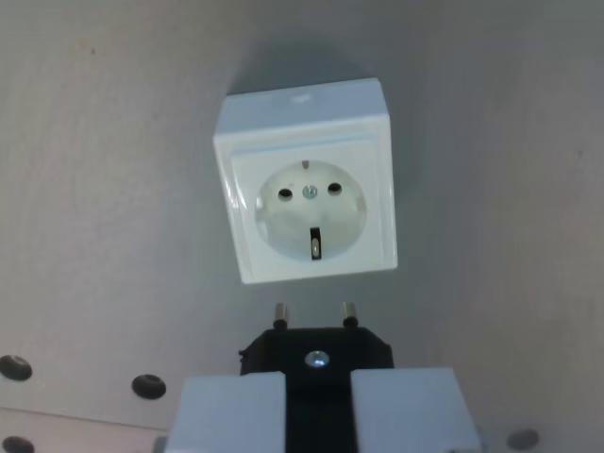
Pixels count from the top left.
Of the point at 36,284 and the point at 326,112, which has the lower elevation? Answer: point at 36,284
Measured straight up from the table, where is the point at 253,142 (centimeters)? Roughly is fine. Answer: 5
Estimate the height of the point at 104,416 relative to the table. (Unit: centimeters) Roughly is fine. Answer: 0
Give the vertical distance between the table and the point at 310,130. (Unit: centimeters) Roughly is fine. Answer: 5
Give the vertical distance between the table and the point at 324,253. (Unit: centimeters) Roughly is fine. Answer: 5
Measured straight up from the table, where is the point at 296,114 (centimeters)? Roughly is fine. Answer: 4
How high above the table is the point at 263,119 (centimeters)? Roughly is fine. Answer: 4
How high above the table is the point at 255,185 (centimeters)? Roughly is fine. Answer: 5
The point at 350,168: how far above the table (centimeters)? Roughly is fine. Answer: 5
